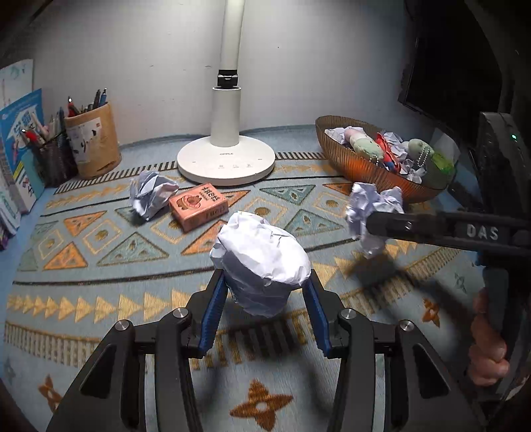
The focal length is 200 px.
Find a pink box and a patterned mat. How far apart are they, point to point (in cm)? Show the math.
Pink box: pixel (198, 206), depth ≈ 20.9 cm
Patterned mat: pixel (116, 266), depth ≈ 16.3 cm
Gap across the image ≈ 10.0 cm
Depth gap = 20.9 - 16.3 = 4.6 cm
Total distance = sqrt(gap across the image^2 + depth gap^2) = sqrt(10.0^2 + 4.6^2) = 11.0 cm
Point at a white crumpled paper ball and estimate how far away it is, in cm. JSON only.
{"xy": [262, 266], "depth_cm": 9.1}
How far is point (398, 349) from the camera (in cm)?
5.2
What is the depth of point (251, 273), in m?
0.091
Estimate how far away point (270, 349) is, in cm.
13.3
